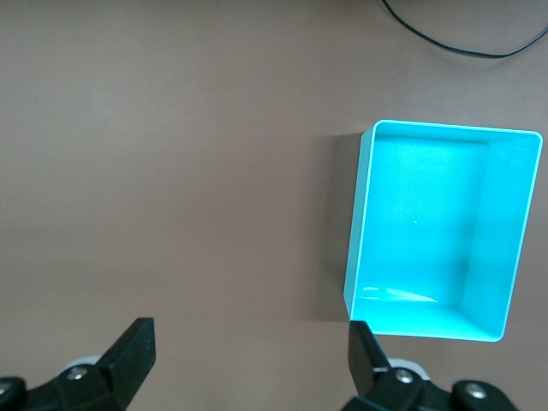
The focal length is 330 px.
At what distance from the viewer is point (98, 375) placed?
109 millimetres

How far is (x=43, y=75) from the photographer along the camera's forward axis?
1.751ft

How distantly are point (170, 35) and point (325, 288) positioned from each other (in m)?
0.500

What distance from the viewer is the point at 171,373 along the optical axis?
625 mm

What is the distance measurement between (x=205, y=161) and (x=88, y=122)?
20.4 centimetres

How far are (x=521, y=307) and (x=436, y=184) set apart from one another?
28.8 cm

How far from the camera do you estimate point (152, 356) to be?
150 mm

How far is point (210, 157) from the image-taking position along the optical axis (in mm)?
558

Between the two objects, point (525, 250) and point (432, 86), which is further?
point (525, 250)

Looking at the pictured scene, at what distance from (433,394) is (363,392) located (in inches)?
0.98

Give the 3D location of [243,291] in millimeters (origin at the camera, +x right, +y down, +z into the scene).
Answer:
(-58, 153, 598)

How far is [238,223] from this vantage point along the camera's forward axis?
0.577 meters

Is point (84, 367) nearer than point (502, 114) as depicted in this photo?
Yes

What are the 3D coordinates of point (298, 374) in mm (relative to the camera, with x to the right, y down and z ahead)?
(43, 319, 627)

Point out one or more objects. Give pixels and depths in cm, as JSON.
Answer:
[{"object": "box", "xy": [441, 226], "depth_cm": 58.2}]

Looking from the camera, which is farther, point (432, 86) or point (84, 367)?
point (432, 86)

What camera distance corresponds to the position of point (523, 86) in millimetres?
541

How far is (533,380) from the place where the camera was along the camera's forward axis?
24.83 inches
